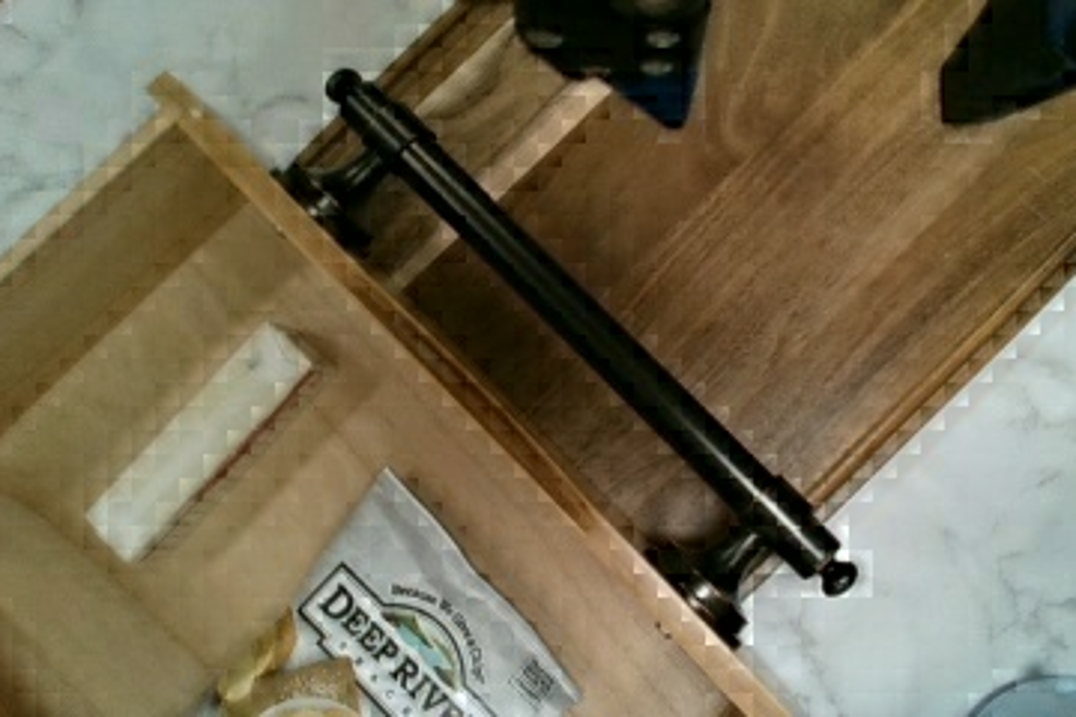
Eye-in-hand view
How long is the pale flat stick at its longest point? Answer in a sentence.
Tip to tip, the pale flat stick measures about 113 mm.

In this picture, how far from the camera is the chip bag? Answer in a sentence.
The camera's distance to the chip bag comes out to 386 mm.

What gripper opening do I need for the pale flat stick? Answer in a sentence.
The pale flat stick measures 29 mm across.

